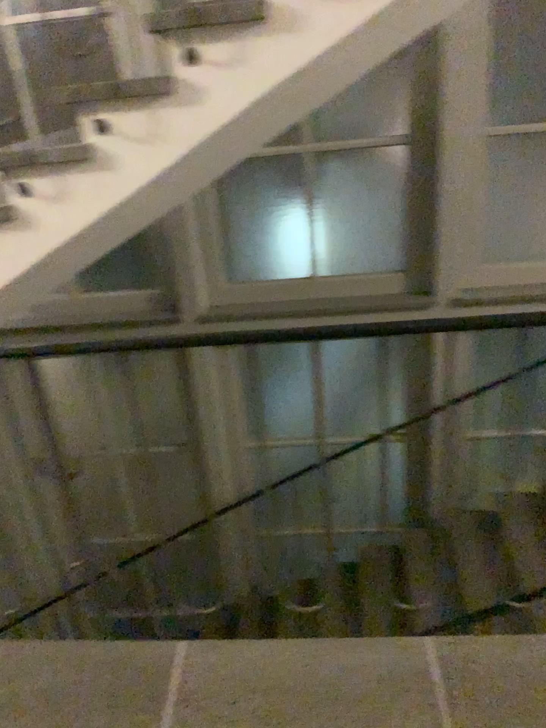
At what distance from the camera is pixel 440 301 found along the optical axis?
404 centimetres

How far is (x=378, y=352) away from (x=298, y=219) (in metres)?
1.12

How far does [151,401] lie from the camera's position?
443 cm

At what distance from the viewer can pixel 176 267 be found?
401 centimetres

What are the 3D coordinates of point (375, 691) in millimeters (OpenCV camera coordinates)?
(260, 839, 1522)

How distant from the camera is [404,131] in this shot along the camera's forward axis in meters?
3.65

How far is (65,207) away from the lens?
1967 millimetres

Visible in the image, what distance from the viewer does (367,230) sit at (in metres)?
3.93

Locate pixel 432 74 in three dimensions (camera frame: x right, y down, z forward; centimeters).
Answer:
(94, -165, 355)

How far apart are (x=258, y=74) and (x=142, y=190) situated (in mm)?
522

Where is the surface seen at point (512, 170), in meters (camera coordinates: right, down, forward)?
(1.44, -1.11, 3.64)

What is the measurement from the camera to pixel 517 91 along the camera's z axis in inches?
136

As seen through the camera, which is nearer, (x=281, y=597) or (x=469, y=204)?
(x=469, y=204)

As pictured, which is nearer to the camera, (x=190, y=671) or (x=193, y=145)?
(x=190, y=671)

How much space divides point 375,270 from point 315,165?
78 centimetres

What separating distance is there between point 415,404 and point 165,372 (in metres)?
1.82

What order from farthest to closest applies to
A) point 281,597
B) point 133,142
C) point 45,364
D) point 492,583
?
point 281,597
point 45,364
point 492,583
point 133,142

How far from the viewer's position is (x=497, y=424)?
438cm

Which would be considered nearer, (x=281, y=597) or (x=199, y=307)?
(x=199, y=307)

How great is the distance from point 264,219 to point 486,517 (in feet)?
8.31

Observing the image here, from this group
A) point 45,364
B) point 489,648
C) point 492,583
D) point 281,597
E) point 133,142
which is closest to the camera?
point 489,648

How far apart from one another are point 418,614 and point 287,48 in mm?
3352

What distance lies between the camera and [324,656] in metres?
1.62
